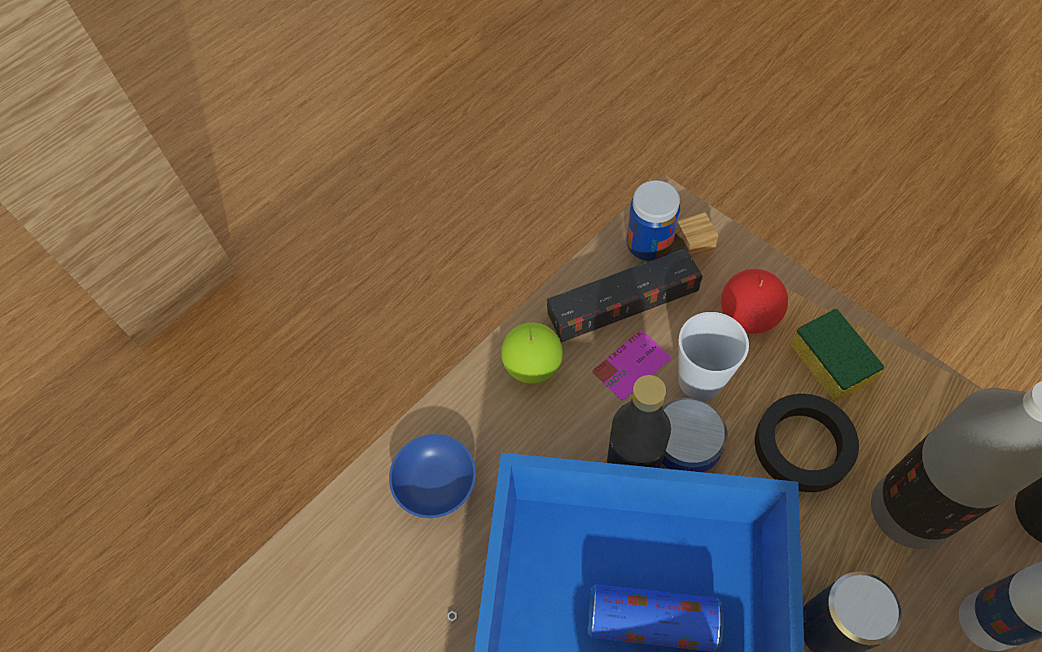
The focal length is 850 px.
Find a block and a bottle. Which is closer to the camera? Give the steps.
Block: pixel (696, 235), depth ≈ 109.2 cm
Bottle: pixel (641, 426), depth ≈ 82.3 cm
Compare the depths: 82.3 < 109.2
Closer: bottle
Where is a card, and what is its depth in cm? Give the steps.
Position in the image: (631, 364)
Edges: (606, 386), (656, 343)
Size in pixels = √((656 − 606)² + (386 − 343)²) = 66 px
Physical size ≈ 8.4 cm
Distance = focal length × physical size / size in pixels = 850 × 8.4 / 66 = 108.2 cm
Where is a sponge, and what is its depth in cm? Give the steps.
Position in the image: (836, 354)
Edges: (810, 321), (861, 386)
Size in pixels = √((861 − 810)² + (386 − 321)²) = 83 px
Physical size ≈ 9.6 cm
Distance = focal length × physical size / size in pixels = 850 × 9.6 / 83 = 98.3 cm
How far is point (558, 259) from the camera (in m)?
2.04
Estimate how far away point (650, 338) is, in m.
1.07
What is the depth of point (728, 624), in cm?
89.9
